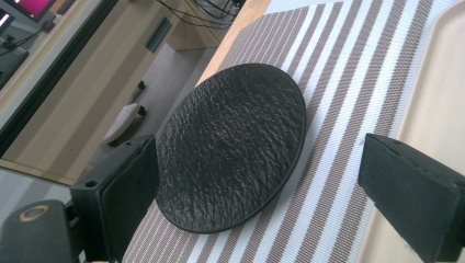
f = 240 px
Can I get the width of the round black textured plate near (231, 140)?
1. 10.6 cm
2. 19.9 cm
2.
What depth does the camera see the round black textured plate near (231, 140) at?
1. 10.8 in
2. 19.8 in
1.
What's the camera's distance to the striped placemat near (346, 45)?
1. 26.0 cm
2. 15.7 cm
1.
